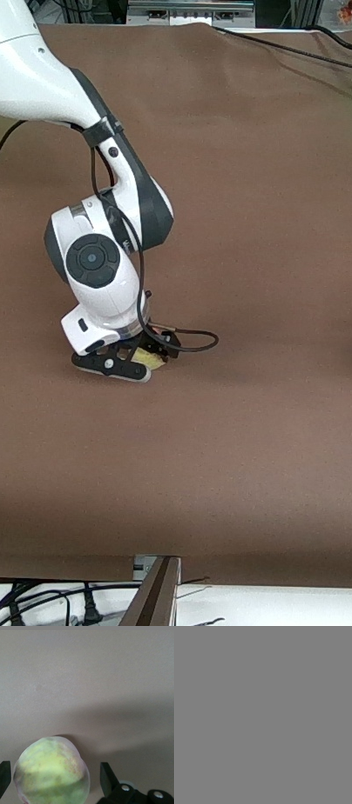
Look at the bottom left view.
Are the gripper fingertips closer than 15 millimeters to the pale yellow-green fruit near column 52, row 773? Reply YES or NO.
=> NO
